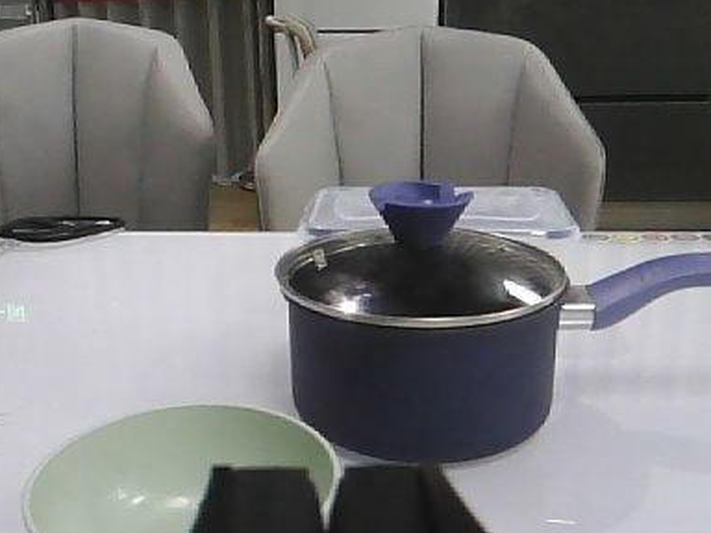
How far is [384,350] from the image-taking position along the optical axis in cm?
48.1

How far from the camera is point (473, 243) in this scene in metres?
0.57

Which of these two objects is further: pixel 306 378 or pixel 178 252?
pixel 178 252

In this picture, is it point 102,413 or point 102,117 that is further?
point 102,117

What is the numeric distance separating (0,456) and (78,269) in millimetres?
329

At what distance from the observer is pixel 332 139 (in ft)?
4.43

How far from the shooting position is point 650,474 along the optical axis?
1.662ft

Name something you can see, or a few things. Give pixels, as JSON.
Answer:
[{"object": "clear lidded container", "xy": [510, 208]}]

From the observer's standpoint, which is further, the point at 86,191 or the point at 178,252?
the point at 86,191

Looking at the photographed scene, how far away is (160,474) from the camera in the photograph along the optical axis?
45.6cm

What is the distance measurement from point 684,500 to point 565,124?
869mm

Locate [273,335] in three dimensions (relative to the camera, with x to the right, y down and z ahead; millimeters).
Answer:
(-63, 53, 688)

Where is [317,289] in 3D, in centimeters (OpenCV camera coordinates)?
(-2.2, 1.4, 53.3)

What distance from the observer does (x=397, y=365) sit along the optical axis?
48.2 cm

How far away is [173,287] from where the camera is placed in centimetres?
78.1

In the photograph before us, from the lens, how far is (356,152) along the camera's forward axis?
136.5 centimetres

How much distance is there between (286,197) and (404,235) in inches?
30.40

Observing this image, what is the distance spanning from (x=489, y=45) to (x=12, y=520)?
1.09m
